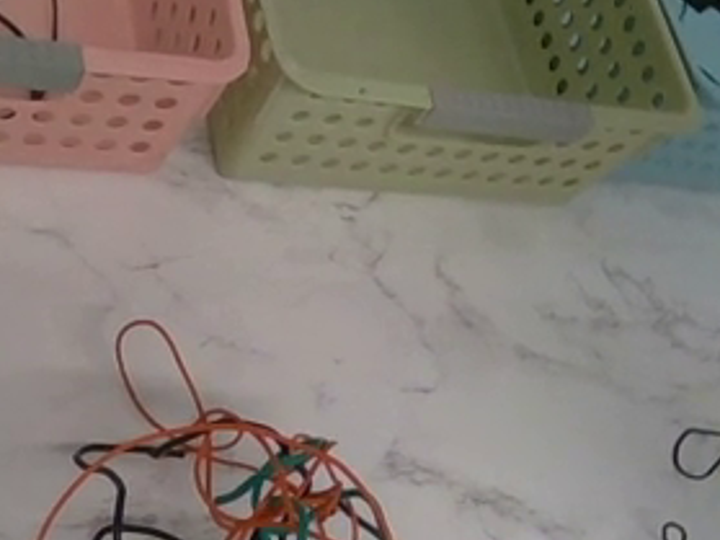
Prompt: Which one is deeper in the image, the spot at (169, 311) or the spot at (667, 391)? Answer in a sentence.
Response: I think the spot at (667, 391).

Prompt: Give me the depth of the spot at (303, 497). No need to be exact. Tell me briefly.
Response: Roughly 343 millimetres from the viewpoint.

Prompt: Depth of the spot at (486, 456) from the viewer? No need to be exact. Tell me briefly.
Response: Close to 445 millimetres.

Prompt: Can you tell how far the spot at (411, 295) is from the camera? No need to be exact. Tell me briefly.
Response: Roughly 470 millimetres.

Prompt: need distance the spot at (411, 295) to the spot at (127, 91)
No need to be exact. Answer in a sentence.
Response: They're about 165 millimetres apart.

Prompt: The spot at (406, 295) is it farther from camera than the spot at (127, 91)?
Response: Yes

